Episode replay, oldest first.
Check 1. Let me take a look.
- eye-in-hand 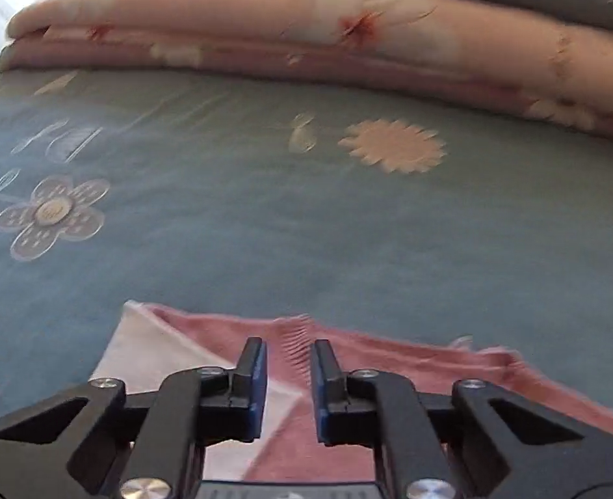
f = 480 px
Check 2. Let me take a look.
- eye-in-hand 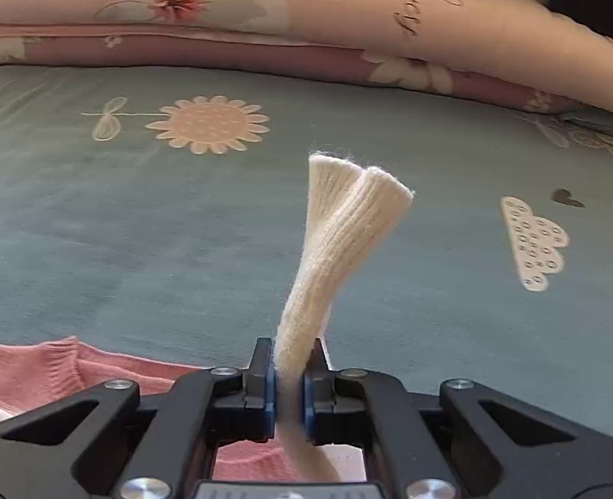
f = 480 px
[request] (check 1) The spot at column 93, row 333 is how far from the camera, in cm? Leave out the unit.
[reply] 42.0
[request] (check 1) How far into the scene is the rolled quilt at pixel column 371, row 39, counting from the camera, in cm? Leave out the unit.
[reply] 73.1
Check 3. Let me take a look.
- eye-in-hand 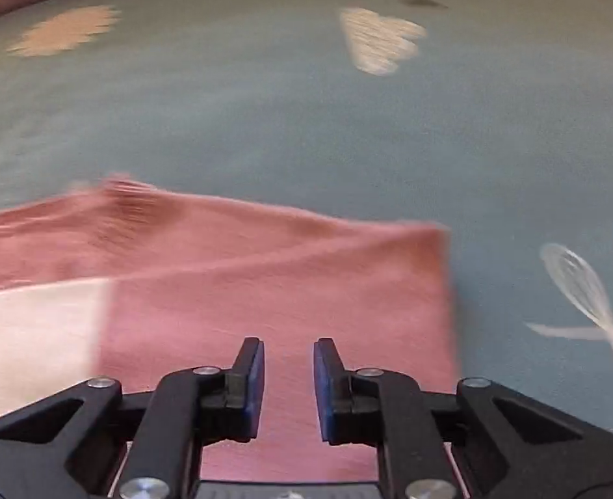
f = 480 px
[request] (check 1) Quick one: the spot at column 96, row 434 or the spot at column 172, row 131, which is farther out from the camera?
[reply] spot at column 172, row 131
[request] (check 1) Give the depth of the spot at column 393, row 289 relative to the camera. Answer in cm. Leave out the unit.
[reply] 46.0
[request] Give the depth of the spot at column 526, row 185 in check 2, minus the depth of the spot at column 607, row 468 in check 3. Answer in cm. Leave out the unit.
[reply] 46.1
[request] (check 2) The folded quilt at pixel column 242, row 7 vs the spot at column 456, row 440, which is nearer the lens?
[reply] spot at column 456, row 440
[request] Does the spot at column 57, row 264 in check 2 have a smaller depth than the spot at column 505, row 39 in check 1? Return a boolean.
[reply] True
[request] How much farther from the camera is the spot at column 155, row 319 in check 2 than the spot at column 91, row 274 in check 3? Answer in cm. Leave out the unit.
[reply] 11.3
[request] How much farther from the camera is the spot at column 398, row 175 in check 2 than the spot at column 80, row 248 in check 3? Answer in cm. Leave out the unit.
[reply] 25.8
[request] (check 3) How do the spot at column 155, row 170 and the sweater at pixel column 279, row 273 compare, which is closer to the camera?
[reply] sweater at pixel column 279, row 273
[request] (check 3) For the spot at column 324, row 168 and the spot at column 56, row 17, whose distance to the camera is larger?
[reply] spot at column 56, row 17
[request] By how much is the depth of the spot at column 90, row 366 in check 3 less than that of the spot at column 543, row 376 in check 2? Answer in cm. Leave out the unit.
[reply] 13.3
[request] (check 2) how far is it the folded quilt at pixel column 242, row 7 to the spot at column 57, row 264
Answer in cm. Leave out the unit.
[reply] 44.0
